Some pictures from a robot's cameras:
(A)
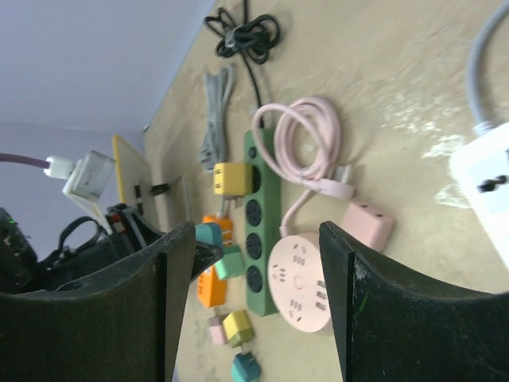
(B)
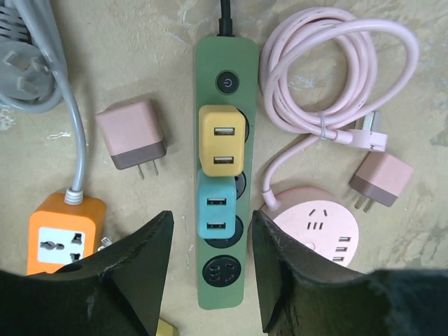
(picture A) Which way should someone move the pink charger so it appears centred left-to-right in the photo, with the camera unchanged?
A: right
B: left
B
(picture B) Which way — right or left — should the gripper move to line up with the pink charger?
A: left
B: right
A
